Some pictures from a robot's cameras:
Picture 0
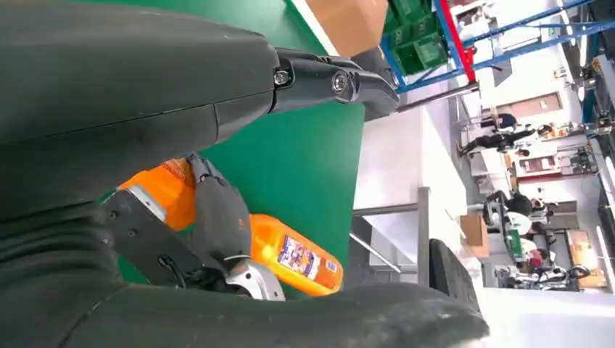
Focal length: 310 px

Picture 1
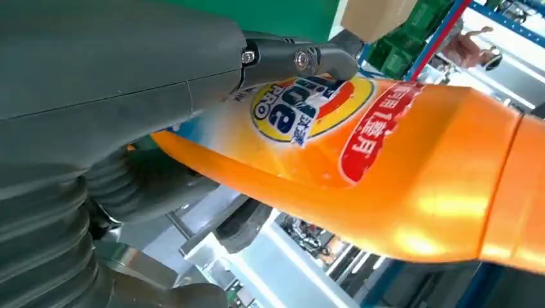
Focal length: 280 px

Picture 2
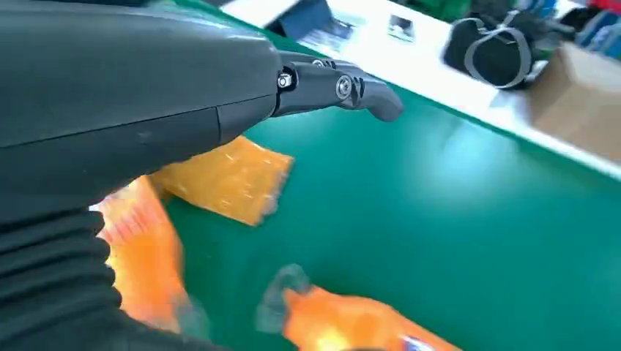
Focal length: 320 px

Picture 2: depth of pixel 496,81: 75.4 cm.
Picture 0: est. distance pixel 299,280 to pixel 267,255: 8.8 cm.
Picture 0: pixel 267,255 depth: 46.8 cm.
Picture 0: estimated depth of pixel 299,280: 51.9 cm.
